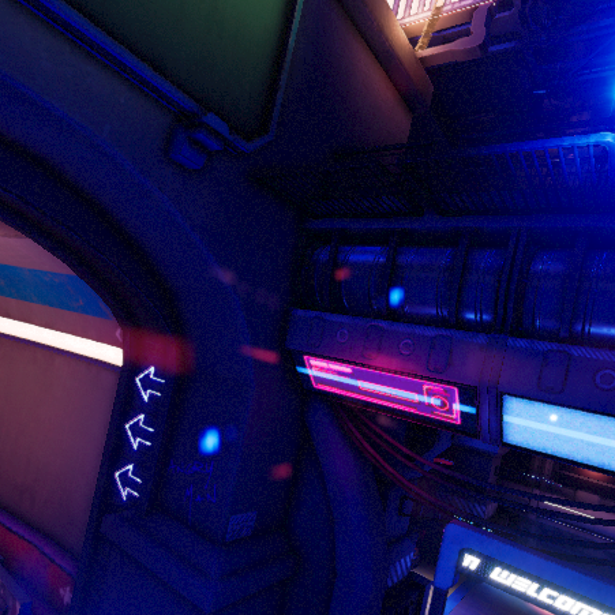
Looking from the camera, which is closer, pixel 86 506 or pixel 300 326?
pixel 300 326

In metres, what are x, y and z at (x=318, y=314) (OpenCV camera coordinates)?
(0.26, 0.22, 10.26)

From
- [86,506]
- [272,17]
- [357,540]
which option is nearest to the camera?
[272,17]

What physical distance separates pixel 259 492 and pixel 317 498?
1.66 m

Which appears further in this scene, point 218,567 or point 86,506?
point 86,506

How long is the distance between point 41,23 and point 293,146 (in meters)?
5.23

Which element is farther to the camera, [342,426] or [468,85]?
[468,85]

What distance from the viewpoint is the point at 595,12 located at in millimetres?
14775

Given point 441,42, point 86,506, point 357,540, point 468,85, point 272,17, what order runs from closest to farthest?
point 272,17, point 357,540, point 86,506, point 441,42, point 468,85

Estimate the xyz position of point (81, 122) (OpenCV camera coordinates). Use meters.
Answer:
(-3.28, -2.63, 6.78)

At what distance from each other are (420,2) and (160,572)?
17710 mm

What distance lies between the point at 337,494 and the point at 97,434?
28.1 ft

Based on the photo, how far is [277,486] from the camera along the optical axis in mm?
11141

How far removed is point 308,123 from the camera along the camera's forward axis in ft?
35.5

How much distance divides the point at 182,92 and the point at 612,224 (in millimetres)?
7040

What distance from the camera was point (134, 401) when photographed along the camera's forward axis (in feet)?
41.4

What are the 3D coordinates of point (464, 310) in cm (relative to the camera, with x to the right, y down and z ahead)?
(311, 10, 864)

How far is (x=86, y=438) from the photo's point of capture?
14492 mm

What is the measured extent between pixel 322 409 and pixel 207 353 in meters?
3.35

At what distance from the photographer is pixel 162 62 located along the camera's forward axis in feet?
23.0

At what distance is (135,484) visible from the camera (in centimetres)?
1180

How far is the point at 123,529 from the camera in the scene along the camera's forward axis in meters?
10.7

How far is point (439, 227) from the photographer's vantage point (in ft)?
28.8
